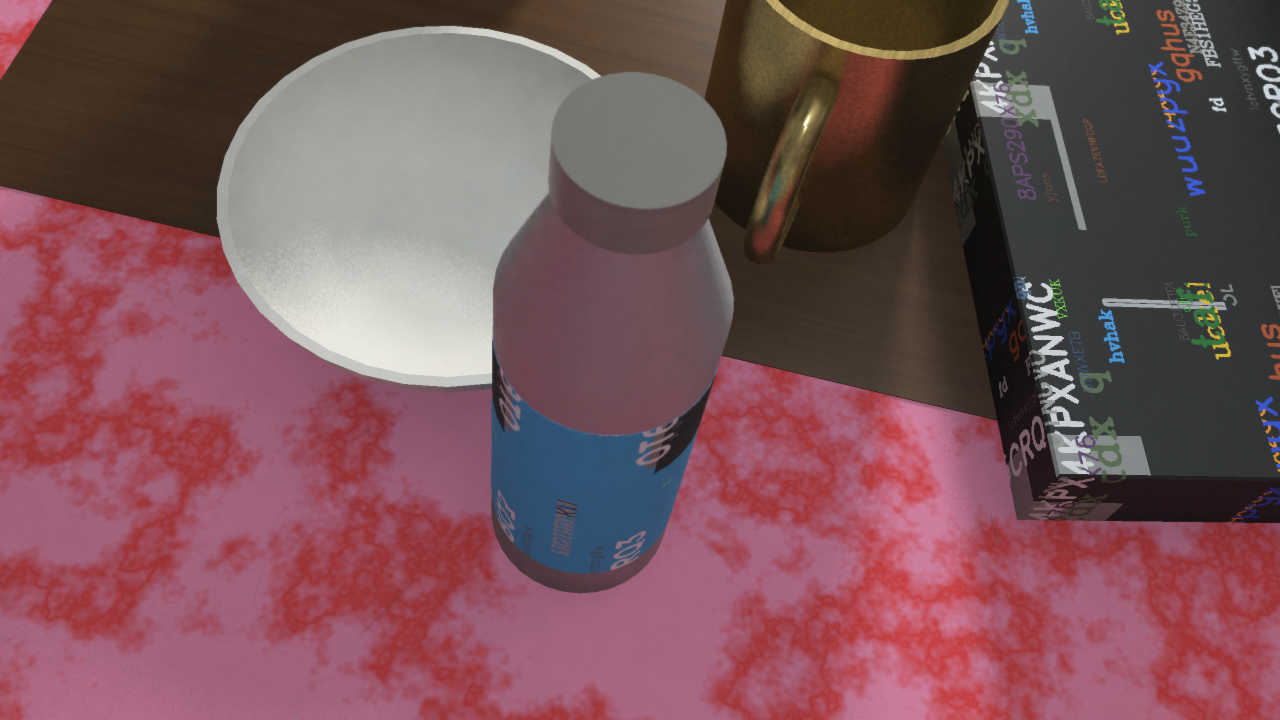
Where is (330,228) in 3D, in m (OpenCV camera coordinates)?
(-0.094, -0.040, 0.378)

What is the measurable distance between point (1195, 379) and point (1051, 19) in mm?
140

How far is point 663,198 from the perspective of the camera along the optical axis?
205 millimetres

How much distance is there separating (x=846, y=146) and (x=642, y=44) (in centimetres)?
11.3

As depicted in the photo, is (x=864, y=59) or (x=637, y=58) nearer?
(x=864, y=59)

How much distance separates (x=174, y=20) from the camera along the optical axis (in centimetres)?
42.0

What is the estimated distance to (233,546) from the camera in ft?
1.085

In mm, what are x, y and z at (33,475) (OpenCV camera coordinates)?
(-163, 31, 335)

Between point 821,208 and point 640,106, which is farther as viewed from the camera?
point 821,208

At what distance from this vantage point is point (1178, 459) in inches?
13.36

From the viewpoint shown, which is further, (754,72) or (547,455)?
(754,72)

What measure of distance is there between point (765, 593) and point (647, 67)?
0.192 metres

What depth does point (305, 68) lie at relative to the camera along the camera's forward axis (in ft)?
1.221

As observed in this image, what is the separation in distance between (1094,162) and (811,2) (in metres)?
0.103

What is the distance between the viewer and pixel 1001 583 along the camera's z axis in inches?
13.74

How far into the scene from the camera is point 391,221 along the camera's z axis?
1.257ft

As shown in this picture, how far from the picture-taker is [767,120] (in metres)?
0.359

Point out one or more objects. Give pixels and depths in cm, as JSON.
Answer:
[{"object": "bowl", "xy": [393, 197], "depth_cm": 38.8}]
